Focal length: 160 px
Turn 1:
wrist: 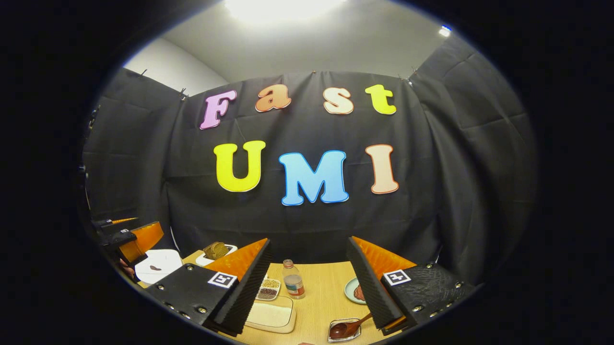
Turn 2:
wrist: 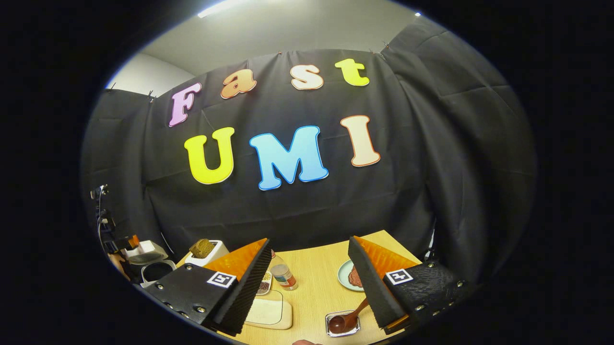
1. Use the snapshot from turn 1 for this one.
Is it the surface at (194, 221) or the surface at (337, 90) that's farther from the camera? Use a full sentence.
Seen from the camera, of the surface at (194, 221) and the surface at (337, 90) the further one is the surface at (337, 90).
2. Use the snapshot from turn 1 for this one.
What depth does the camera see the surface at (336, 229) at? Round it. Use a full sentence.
The camera depth at the surface at (336, 229) is 76 cm.
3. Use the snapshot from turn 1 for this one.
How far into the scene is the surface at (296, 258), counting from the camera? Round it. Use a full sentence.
From the look of it, the surface at (296, 258) is 74 cm from the camera.
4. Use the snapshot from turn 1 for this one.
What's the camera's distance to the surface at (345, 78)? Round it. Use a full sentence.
Along the camera's viewing axis, the surface at (345, 78) is 91 cm out.
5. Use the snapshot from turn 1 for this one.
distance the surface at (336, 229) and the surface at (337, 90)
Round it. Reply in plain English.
Straight-line distance, the surface at (336, 229) to the surface at (337, 90): 97 cm.
